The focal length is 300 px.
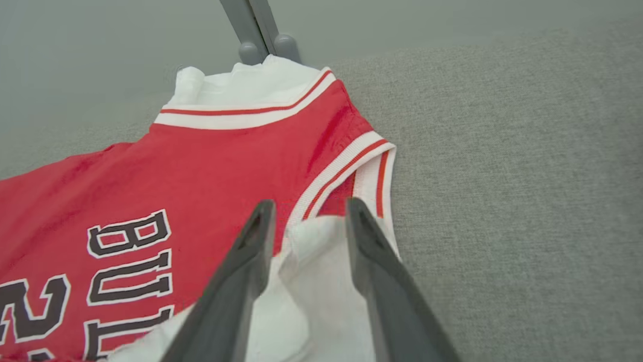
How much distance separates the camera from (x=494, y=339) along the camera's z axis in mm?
135

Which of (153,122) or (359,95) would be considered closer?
(359,95)

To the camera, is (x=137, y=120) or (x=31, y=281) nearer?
(x=31, y=281)

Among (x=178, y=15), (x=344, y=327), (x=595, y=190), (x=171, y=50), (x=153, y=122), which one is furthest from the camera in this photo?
(x=171, y=50)

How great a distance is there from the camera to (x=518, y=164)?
0.583 feet

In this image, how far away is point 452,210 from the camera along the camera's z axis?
169 mm

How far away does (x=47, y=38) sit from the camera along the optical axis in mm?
533

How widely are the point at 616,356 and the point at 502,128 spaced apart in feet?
0.414

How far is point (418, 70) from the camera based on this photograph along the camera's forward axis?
24.2 centimetres

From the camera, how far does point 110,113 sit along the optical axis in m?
0.292

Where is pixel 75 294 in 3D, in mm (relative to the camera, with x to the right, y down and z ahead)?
(-158, 73, 175)

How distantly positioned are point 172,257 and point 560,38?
0.323 m

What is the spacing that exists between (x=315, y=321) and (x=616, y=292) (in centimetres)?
13.5

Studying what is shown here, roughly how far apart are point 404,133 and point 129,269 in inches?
7.81

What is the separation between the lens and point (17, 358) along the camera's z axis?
0.515ft

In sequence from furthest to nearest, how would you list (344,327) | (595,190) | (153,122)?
(153,122)
(595,190)
(344,327)

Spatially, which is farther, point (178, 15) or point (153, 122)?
point (178, 15)

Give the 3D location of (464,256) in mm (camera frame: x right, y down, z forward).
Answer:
(71, 38, 155)

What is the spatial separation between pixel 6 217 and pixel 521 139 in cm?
39.3

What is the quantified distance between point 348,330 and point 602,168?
6.38 inches

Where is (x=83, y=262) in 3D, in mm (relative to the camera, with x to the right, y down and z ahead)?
(-161, 56, 187)

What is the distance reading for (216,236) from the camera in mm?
183

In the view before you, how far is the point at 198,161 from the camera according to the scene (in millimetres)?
221
